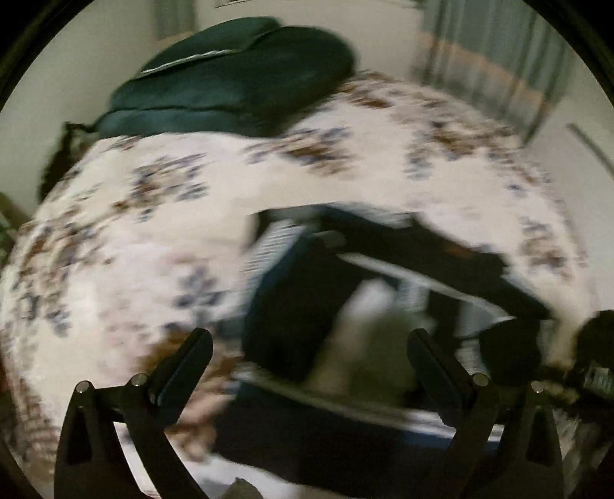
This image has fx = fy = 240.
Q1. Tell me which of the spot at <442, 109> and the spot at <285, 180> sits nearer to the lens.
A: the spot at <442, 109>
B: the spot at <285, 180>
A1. B

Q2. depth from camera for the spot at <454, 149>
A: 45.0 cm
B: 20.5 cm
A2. A

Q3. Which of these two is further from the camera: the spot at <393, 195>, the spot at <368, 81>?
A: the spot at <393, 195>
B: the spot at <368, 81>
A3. B

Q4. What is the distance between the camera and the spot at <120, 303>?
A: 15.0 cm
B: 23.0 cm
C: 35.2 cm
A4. B

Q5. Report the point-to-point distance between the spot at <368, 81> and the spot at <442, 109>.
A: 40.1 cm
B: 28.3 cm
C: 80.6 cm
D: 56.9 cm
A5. B

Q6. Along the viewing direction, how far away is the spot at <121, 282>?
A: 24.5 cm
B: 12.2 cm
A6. A

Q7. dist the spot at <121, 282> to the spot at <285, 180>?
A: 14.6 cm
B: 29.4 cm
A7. B

